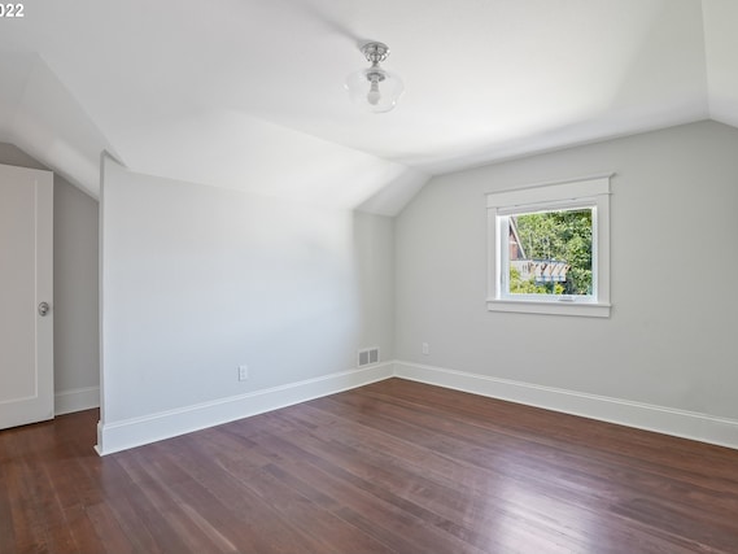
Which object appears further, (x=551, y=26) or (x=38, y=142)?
(x=38, y=142)

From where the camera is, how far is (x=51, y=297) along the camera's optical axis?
3679mm

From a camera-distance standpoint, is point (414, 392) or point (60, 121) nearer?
point (60, 121)

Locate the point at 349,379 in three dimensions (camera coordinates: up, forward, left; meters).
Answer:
(-1.17, 4.56, 0.22)

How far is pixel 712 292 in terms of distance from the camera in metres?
2.94

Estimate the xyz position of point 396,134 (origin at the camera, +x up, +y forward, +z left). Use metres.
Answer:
(1.20, 3.33, -0.23)

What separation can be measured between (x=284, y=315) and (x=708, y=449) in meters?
3.60

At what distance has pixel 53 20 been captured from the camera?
72.6 inches

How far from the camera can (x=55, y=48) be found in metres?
2.05

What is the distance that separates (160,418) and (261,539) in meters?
1.66

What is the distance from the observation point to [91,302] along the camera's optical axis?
13.3 ft

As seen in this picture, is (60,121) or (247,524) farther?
(60,121)

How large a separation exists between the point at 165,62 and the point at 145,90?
34cm

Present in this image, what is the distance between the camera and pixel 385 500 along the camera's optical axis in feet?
7.34

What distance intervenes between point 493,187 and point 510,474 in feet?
9.15

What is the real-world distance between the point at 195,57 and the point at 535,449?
10.8 feet

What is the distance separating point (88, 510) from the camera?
2.18m

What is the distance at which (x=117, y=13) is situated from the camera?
179 centimetres

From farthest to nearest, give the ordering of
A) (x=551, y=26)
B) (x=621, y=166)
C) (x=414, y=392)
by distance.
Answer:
(x=414, y=392)
(x=621, y=166)
(x=551, y=26)

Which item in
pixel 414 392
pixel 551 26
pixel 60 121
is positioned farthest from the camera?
pixel 414 392

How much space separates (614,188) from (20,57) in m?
4.19

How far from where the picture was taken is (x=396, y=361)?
5094 mm

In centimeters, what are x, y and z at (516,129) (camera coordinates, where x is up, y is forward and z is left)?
(119, 317, -119)
